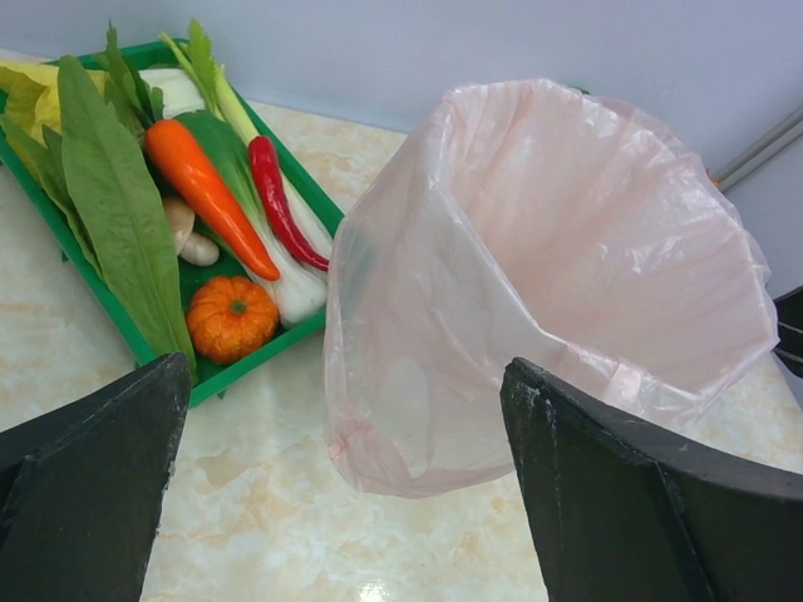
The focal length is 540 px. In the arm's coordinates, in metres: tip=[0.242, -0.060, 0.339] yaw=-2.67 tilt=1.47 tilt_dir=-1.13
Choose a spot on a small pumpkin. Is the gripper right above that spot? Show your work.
Small pumpkin: at (232, 314)
Spot straight below the gripper: (202, 558)
Offset right in the image ~ -0.007 m (measured parallel to the ground, though from here the point appears right of the landing spot)
Offset up in the image ~ 0.181 m
Image right, in the arm's axes = (cos(yaw), sin(yaw)) = (cos(-2.67), sin(-2.67)) = (-0.891, -0.454)
Image up, in the arm's axes = (-sin(yaw), cos(yaw)) = (0.454, -0.891)
Move = offset right * image right + offset up * image up = -0.007 * (-0.891, -0.454) + 0.181 * (0.454, -0.891) = (0.088, -0.158) m
New position = tip + move = (0.242, -0.060) + (0.088, -0.158) = (0.330, -0.218) m
Distance to move = sqrt(0.088**2 + (-0.158)**2) = 0.181 m
Lined up (within 0.02 m)? 0.181 >= 0.02, so no
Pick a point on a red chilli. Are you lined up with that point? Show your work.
Red chilli: at (262, 149)
Spot straight below the gripper: (202, 558)
Offset right in the image ~ -0.004 m
Offset up in the image ~ 0.339 m
Image right, in the arm's axes = (cos(yaw), sin(yaw)) = (cos(-2.67), sin(-2.67)) = (-0.891, -0.454)
Image up, in the arm's axes = (-sin(yaw), cos(yaw)) = (0.454, -0.891)
Move = offset right * image right + offset up * image up = -0.004 * (-0.891, -0.454) + 0.339 * (0.454, -0.891) = (0.157, -0.300) m
New position = tip + move = (0.242, -0.060) + (0.157, -0.300) = (0.399, -0.360) m
Distance to move = sqrt(0.157**2 + (-0.300)**2) = 0.339 m
Lined up (within 0.02 m)? 0.339 >= 0.02, so no
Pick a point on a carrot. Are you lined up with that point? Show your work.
Carrot: at (173, 151)
Spot straight below the gripper: (202, 558)
Offset right in the image ~ -0.080 m
Offset up in the image ~ 0.303 m
Image right, in the arm's axes = (cos(yaw), sin(yaw)) = (cos(-2.67), sin(-2.67)) = (-0.891, -0.454)
Image up, in the arm's axes = (-sin(yaw), cos(yaw)) = (0.454, -0.891)
Move = offset right * image right + offset up * image up = -0.080 * (-0.891, -0.454) + 0.303 * (0.454, -0.891) = (0.209, -0.234) m
New position = tip + move = (0.242, -0.060) + (0.209, -0.234) = (0.451, -0.294) m
Distance to move = sqrt(0.209**2 + (-0.234)**2) = 0.314 m
Lined up (within 0.02 m)? 0.314 >= 0.02, so no
